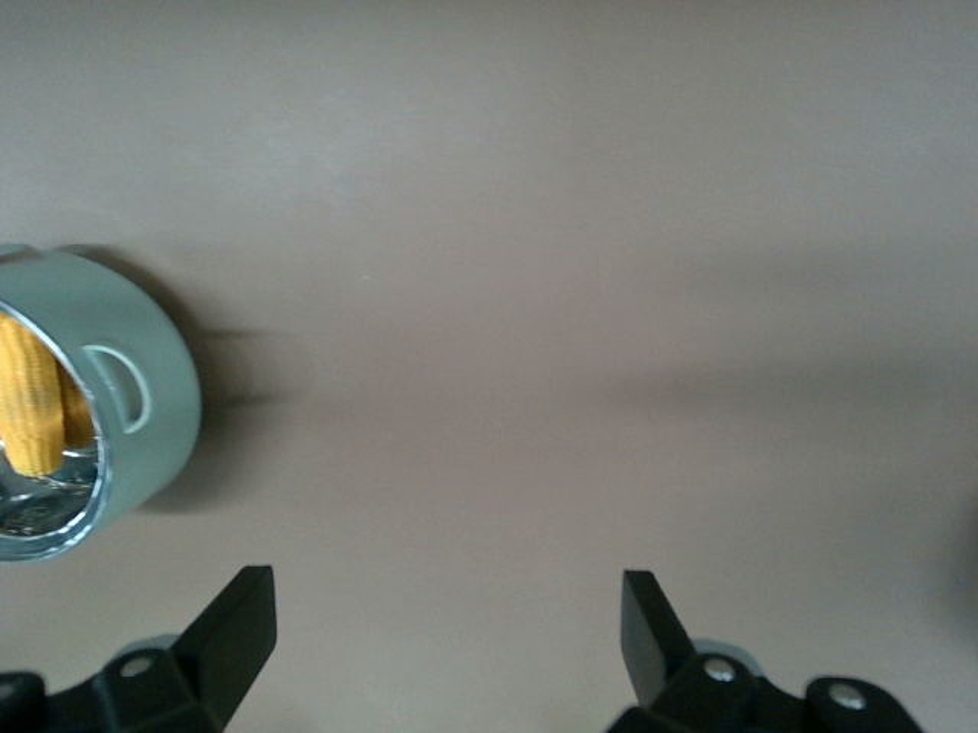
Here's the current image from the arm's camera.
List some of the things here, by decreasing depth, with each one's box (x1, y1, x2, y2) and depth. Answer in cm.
yellow corn cob: [57, 363, 95, 447], 52.6 cm
yellow corn cob: [0, 315, 64, 476], 49.6 cm
light green pot: [0, 246, 200, 562], 45.8 cm

